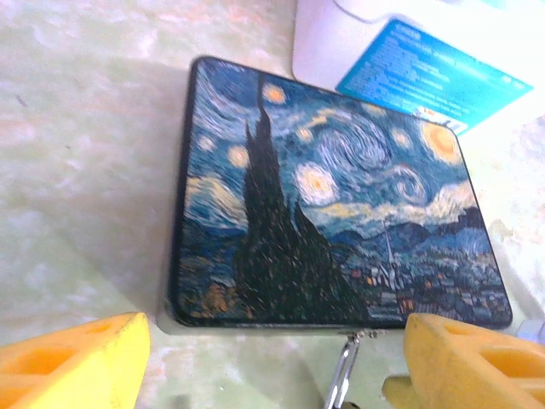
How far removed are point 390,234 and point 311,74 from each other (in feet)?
0.706

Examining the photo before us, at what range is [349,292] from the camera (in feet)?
0.648

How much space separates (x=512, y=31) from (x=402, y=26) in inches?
3.43

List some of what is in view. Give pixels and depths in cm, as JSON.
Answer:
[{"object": "mottled pale-green table", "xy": [85, 128], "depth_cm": 26.6}, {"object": "swirling night sky", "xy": [332, 196], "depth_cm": 22.2}]

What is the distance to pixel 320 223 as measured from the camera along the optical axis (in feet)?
0.687

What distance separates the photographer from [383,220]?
231 millimetres

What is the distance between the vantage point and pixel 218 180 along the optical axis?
19.4 centimetres

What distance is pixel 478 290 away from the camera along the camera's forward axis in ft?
0.780

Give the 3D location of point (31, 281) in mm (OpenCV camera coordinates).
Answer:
(-154, 49, 212)

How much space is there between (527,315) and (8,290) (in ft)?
1.579

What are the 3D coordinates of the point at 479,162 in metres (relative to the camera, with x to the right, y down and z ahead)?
(0.285, -0.058, 0.458)

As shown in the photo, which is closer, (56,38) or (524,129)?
(56,38)

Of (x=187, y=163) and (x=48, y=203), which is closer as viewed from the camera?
(x=187, y=163)

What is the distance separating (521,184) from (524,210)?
4.5 centimetres

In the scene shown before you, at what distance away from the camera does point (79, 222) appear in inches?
9.32

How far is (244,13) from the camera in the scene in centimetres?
39.9

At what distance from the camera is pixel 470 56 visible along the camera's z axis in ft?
1.022

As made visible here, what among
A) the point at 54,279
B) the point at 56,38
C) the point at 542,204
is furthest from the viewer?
the point at 542,204
